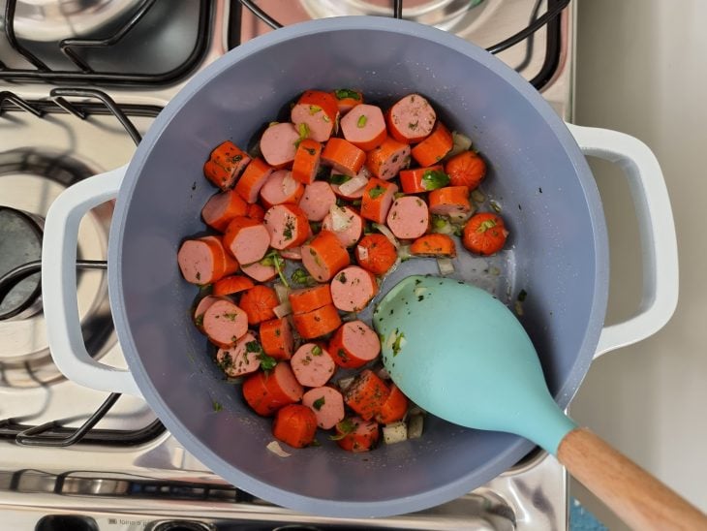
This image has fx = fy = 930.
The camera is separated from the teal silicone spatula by 42.5 centimeters.
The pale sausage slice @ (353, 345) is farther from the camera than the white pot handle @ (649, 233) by 7.9 centimeters.
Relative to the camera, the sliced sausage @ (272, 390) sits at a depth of 50.9 centimeters.
